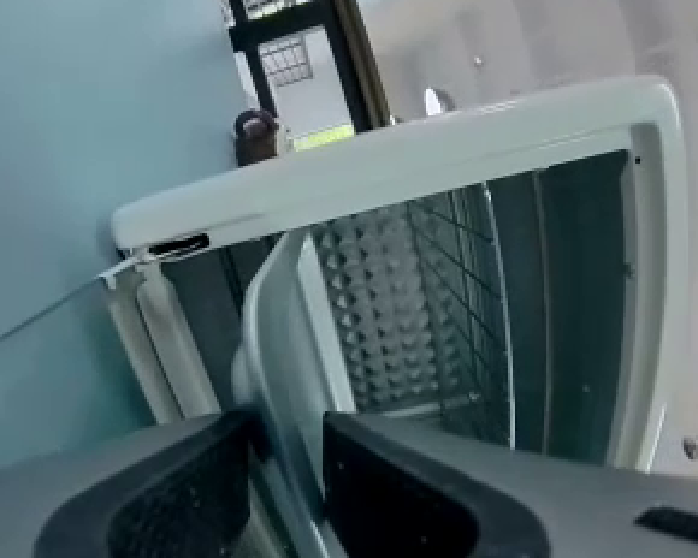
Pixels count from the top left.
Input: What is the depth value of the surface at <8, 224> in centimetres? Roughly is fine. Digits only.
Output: 10
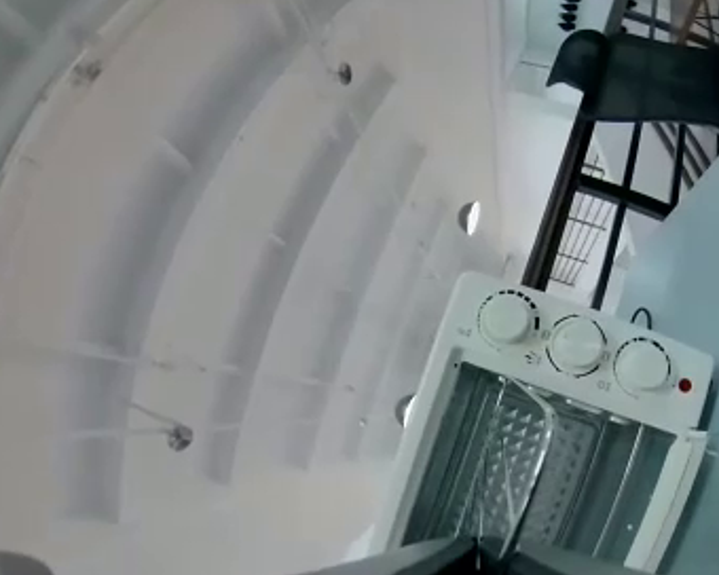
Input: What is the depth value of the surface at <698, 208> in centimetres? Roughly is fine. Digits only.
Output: 33
